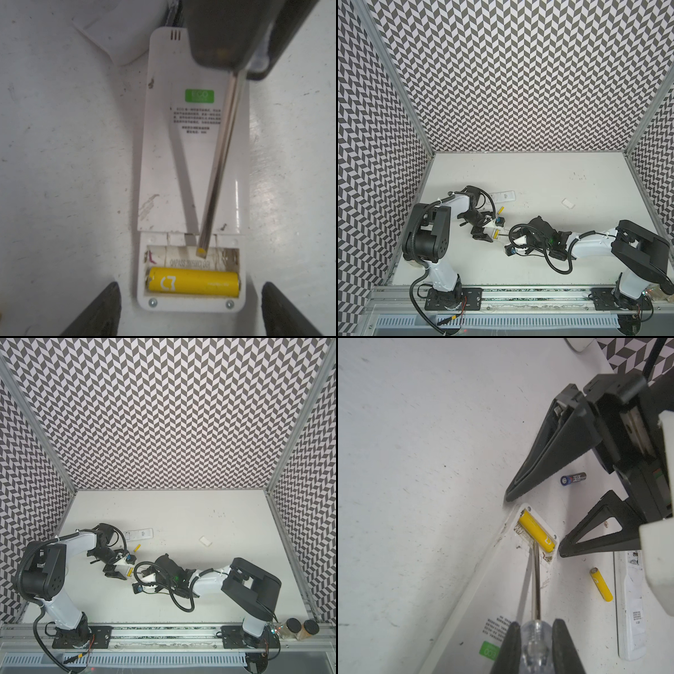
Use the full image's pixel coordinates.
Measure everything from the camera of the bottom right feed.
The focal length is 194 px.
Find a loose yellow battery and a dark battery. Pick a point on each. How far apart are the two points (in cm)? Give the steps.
Loose yellow battery: pixel (601, 584), depth ≈ 22.5 cm
Dark battery: pixel (573, 478), depth ≈ 22.6 cm
Difference across the image ≈ 11.7 cm
Depth difference = 22.6 - 22.5 = 0.1 cm
Distance = √(difference across the image² + depth difference²) = √(11.7² + 0.1²) = 11.7 cm
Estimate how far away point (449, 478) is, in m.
0.134
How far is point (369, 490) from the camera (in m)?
0.103
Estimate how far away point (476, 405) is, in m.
0.159
